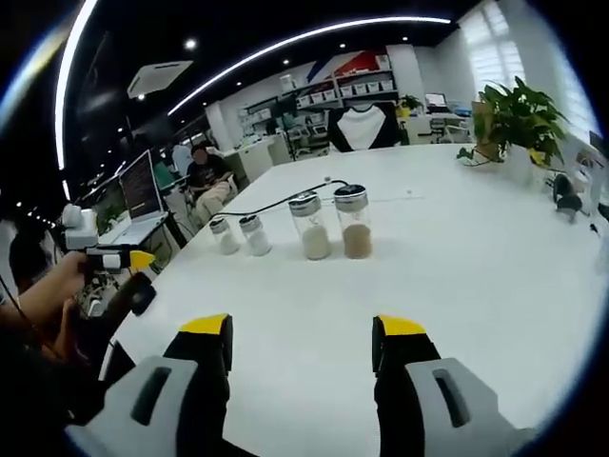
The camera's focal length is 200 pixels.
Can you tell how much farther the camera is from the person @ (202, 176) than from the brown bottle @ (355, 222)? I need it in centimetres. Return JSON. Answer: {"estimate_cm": 177.8}
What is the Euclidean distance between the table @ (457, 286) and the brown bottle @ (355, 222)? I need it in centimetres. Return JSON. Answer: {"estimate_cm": 19.9}
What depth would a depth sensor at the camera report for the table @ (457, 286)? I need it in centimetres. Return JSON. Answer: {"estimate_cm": 22.7}
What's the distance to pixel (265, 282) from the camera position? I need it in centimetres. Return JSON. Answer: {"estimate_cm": 36.9}
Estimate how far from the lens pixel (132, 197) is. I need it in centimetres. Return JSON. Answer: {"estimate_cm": 63.0}
